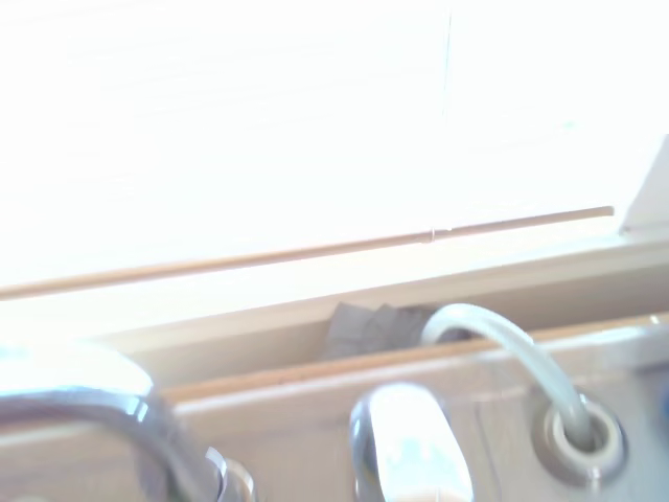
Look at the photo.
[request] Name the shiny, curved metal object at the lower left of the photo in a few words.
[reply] Part of a chrome faucet
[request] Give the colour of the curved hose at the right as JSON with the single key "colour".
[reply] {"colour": "white"}
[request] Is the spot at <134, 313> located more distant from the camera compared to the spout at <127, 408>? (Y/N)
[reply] Y
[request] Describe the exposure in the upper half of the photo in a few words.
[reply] Heavily overexposed, almost pure white
